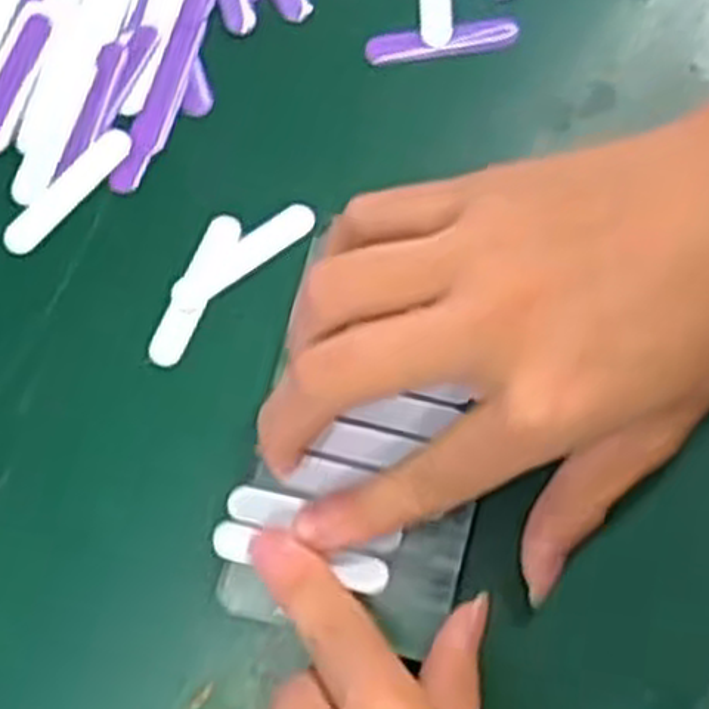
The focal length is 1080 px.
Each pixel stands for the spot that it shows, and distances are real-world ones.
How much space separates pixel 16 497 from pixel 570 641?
0.567ft

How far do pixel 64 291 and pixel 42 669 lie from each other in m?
0.115

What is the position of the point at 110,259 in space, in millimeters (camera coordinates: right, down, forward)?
(-78, -31, 358)

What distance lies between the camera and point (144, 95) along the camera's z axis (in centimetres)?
36.9

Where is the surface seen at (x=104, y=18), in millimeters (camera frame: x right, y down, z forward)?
(-83, -113, 366)

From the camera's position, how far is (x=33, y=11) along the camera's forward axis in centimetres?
37.1

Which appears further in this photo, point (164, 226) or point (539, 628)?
point (164, 226)

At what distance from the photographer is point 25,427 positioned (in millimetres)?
348

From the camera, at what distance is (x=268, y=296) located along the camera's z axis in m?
0.352

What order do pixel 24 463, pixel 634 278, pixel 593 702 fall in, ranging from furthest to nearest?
pixel 24 463 → pixel 593 702 → pixel 634 278

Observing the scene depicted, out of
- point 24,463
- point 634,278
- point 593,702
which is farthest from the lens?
point 24,463

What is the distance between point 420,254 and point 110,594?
145 millimetres

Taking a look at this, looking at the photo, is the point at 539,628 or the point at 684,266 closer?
the point at 684,266

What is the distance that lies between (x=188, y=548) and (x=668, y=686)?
0.149 meters

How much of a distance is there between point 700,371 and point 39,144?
22.4 cm

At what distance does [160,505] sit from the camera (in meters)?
0.343

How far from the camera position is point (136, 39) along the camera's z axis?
367 millimetres

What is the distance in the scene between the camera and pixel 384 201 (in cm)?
29.8

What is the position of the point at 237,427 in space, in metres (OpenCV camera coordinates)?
(-0.036, 0.022, 0.345)

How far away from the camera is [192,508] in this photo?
0.342 meters

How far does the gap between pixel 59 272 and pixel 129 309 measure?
25 millimetres

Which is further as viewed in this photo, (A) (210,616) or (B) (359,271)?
(A) (210,616)

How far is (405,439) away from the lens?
1.074ft
